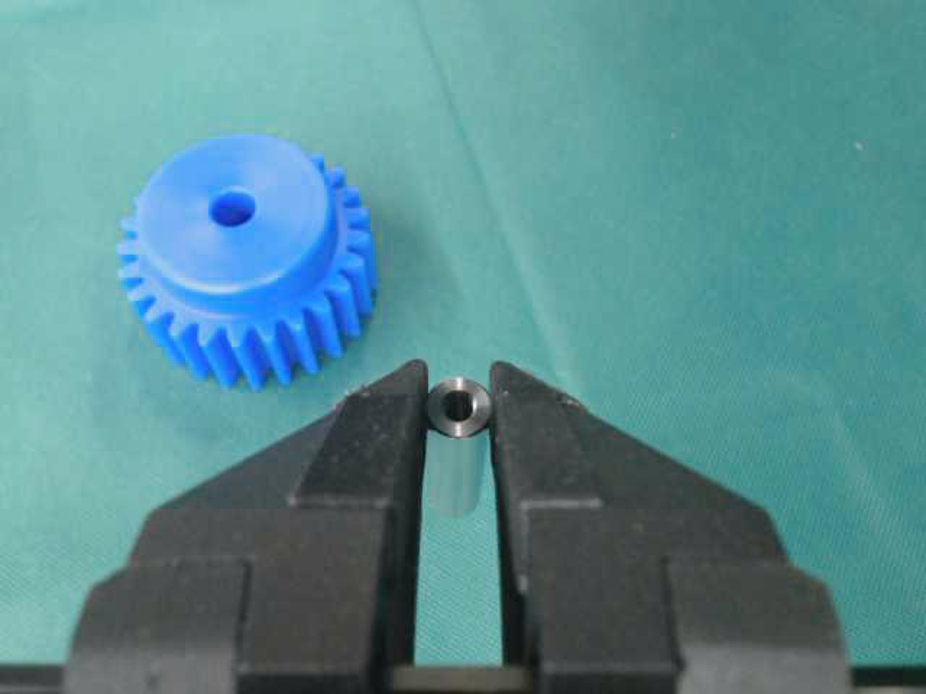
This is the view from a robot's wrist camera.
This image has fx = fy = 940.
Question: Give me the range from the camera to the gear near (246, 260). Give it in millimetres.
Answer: 272 millimetres

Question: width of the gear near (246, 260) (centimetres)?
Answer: 7.8 centimetres

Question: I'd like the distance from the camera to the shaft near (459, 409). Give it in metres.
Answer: 0.145 metres

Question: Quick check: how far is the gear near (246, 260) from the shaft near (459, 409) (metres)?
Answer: 0.145 metres

